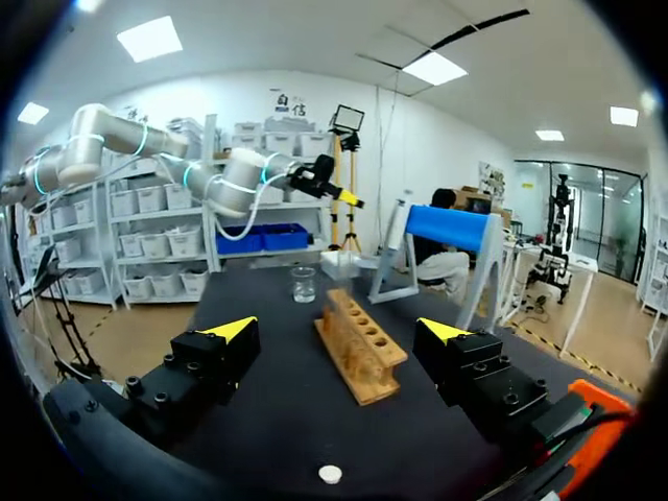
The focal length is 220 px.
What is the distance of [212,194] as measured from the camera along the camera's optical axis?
48.5 centimetres

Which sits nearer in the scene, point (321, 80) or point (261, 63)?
point (261, 63)

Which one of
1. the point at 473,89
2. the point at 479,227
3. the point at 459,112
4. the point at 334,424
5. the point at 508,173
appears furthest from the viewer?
the point at 508,173

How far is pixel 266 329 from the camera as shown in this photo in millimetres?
451

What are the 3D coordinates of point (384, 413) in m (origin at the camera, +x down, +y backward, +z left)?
(0.242, -0.239, -0.066)

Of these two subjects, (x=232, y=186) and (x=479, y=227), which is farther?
(x=232, y=186)

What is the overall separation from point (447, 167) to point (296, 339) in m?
3.718

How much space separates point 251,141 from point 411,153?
2245 millimetres

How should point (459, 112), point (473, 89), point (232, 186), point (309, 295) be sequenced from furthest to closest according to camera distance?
1. point (459, 112)
2. point (473, 89)
3. point (309, 295)
4. point (232, 186)

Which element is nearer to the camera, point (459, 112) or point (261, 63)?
point (261, 63)

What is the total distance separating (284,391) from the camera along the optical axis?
0.923 ft

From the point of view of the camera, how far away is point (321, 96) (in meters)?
2.294

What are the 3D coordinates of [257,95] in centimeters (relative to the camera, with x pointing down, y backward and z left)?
(-172.4, -201.9, 94.4)

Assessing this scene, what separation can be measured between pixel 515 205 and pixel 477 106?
3.247 m

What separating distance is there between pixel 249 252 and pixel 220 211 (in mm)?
1466

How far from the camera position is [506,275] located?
1.431 meters

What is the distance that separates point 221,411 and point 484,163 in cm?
500.7

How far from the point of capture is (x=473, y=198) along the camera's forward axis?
6.734 feet

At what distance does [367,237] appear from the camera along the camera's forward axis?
290.0cm

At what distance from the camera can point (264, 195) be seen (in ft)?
5.887

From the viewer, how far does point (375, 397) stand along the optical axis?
26.1 cm

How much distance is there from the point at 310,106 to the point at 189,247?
2053 millimetres

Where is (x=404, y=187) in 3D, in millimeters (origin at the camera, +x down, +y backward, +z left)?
(-801, -2981, -944)
